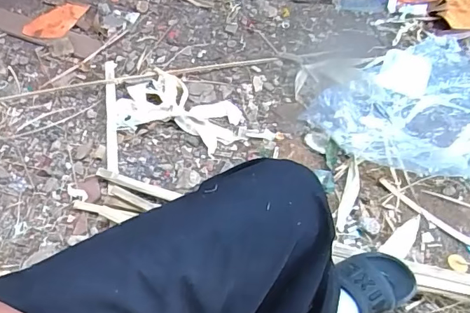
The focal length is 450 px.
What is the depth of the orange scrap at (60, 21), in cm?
144.2
